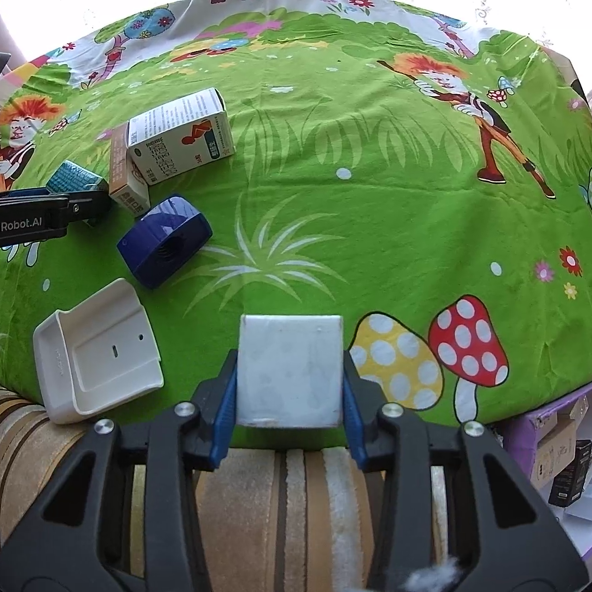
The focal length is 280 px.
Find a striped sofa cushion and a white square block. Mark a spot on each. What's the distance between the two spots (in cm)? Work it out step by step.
Striped sofa cushion: pixel (286, 491), depth ≈ 8.7 cm
White square block: pixel (289, 370), depth ≈ 10.0 cm
Gap across the image ≈ 4.9 cm
Depth gap = 10.0 - 8.7 = 1.3 cm
Distance = √(gap across the image² + depth gap²) = √(4.9² + 1.3²) = 5.1 cm
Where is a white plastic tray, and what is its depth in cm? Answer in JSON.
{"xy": [97, 353], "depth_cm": 13.4}
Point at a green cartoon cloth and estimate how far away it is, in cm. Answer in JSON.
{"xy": [377, 205], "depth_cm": 16.5}
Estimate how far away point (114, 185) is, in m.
0.142
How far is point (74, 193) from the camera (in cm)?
12.7
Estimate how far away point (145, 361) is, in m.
0.131
